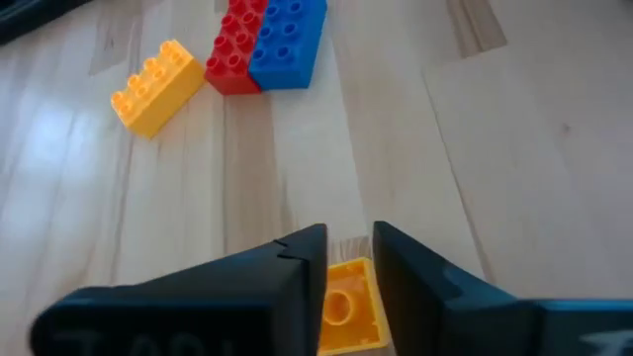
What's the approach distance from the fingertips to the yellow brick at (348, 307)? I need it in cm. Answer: 1.2 cm
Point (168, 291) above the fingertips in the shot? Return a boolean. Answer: False
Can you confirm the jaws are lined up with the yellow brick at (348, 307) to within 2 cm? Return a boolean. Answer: False
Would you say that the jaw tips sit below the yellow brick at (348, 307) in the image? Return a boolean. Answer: False
